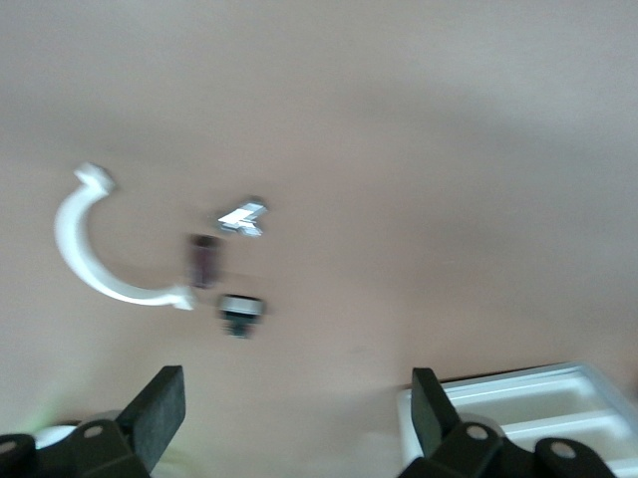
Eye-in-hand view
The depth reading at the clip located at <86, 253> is 18.5 inches.
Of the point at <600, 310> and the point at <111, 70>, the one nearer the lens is the point at <111, 70>.
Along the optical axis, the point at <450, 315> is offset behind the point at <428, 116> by 5.1 inches.
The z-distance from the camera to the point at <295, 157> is 16.9 inches.
